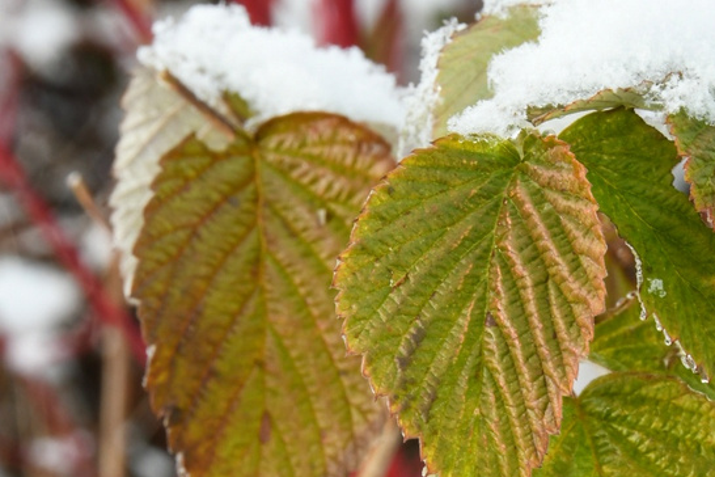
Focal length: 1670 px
How big is the snow clump at (271, 67) along its longest side, in centimeters?
3.3 cm

If I'm looking through this camera, how far away is the snow clump at (271, 67), in centimeters?
21.6 cm

